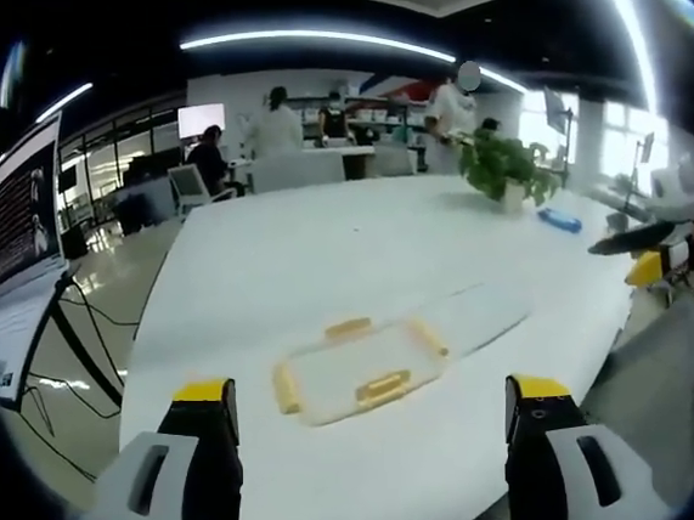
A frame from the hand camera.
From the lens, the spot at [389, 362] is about 288 millimetres away.
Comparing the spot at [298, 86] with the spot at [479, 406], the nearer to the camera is the spot at [479, 406].
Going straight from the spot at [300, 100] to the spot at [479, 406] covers 5217 millimetres.
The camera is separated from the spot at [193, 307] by 389 millimetres.
